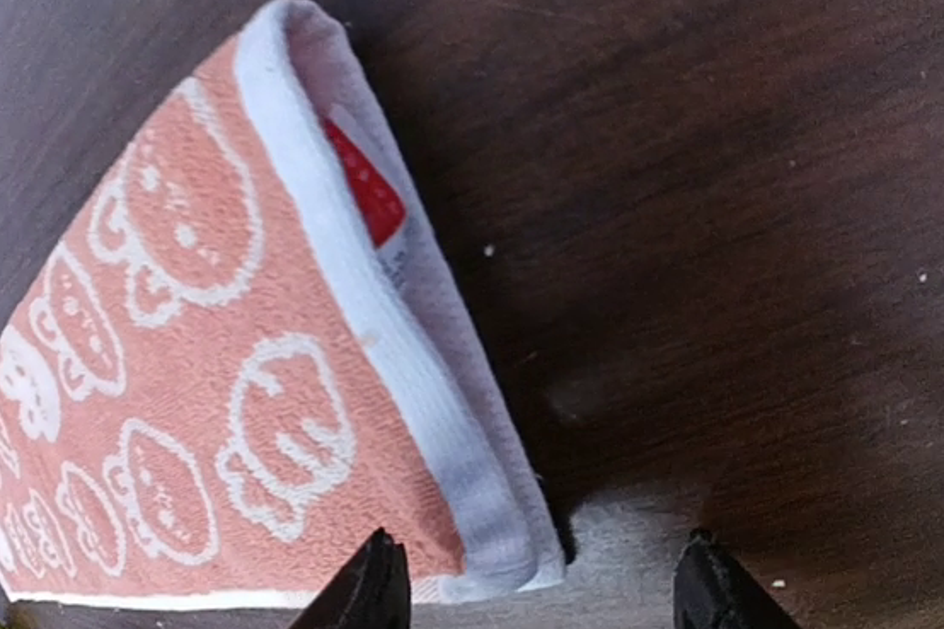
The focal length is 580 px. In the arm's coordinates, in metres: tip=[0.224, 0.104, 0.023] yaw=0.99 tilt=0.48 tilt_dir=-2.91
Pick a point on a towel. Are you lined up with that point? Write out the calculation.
Towel: pixel (236, 379)
Where the gripper would land: (548, 547)
Error right in the picture ≈ -0.071 m
Error up in the picture ≈ 0.026 m
Picture right, in the arm's axes = (cos(yaw), sin(yaw)) = (cos(0.99), sin(0.99)) = (0.549, 0.836)
Picture up, in the arm's axes = (-sin(yaw), cos(yaw)) = (-0.836, 0.549)
Move = error right · picture right + error up · picture up = -0.071 · (0.549, 0.836) + 0.026 · (-0.836, 0.549) = (-0.061, -0.045) m
Target = tip + move = (0.224, 0.104) + (-0.061, -0.045) = (0.163, 0.059) m
Distance to move = √((-0.061)² + (-0.045)²) = 0.076 m
Lined up (within 0.02 m)? 0.076 ≥ 0.02, so no
